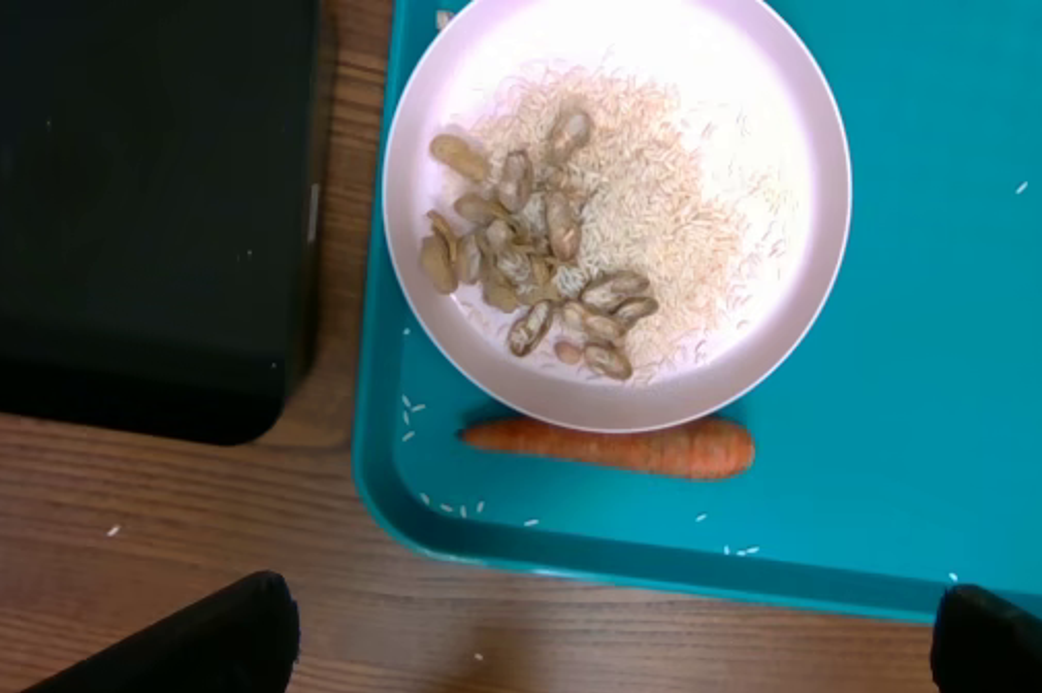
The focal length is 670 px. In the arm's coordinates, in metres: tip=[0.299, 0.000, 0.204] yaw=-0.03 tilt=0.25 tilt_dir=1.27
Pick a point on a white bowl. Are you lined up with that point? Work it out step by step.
White bowl: at (708, 42)
Spot straight below the gripper: (583, 351)
Offset right in the picture ≈ 0.049 m
Offset up in the picture ≈ 0.126 m
Picture right, in the arm's axes = (cos(yaw), sin(yaw)) = (cos(-0.03), sin(-0.03)) = (1.000, -0.030)
Picture up, in the arm's axes = (-sin(yaw), cos(yaw)) = (0.030, 1.000)
Move = offset right × picture right + offset up × picture up = 0.049 × (1.000, -0.030) + 0.126 × (0.030, 1.000) = (0.053, 0.125) m
Target = tip + move = (0.299, 0.000) + (0.053, 0.125) = (0.352, 0.125) m
Distance to move = √(0.053² + 0.125²) = 0.136 m
Lined up (within 0.02 m)? 0.136 ≥ 0.02, so no
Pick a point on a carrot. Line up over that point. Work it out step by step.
Carrot: at (704, 450)
Spot straight below the gripper: (583, 351)
Offset right in the picture ≈ 0.051 m
Offset up in the picture ≈ -0.040 m
Picture right, in the arm's axes = (cos(yaw), sin(yaw)) = (cos(-0.03), sin(-0.03)) = (1.000, -0.030)
Picture up, in the arm's axes = (-sin(yaw), cos(yaw)) = (0.030, 1.000)
Move = offset right × picture right + offset up × picture up = 0.051 × (1.000, -0.030) + (-0.040) × (0.030, 1.000) = (0.050, -0.042) m
Target = tip + move = (0.299, 0.000) + (0.050, -0.042) = (0.349, -0.042) m
Distance to move = √(0.050² + (-0.042)²) = 0.065 m
Lined up before moving (within 0.02 m)? 0.065 ≥ 0.02, so no
